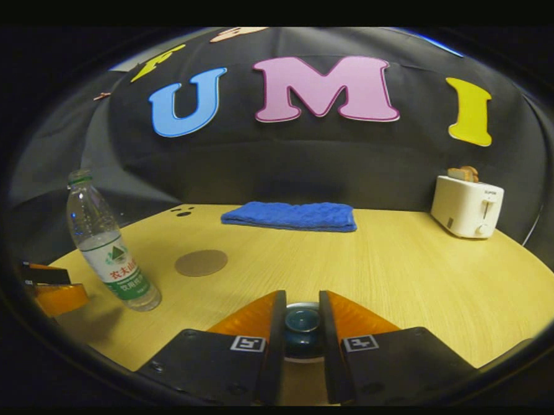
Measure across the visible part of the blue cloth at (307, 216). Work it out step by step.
Actual size ~ 37.1 cm
Edges: (222, 216), (354, 217)
Size in pixels = sqrt((354 - 222)**2 + (217 - 216)**2) = 132 px
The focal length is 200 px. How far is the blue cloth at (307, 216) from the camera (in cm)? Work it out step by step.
Depth = focal length * actual size / size in pixels = 200 * 37.1 / 132 = 56.2 cm
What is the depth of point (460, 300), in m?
0.195
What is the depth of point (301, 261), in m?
0.350
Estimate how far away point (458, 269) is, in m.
0.268
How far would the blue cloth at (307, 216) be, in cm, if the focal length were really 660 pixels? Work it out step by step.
Depth = focal length * actual size / size in pixels = 660 * 37.1 / 132 = 185.5 cm
